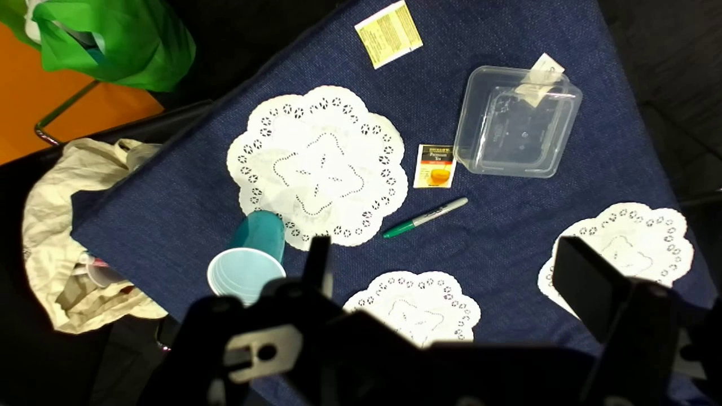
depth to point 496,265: 0.669 metres
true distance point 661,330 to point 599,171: 0.580 metres
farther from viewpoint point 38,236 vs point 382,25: point 38,236
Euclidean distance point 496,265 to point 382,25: 0.408 metres
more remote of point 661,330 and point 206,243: point 206,243
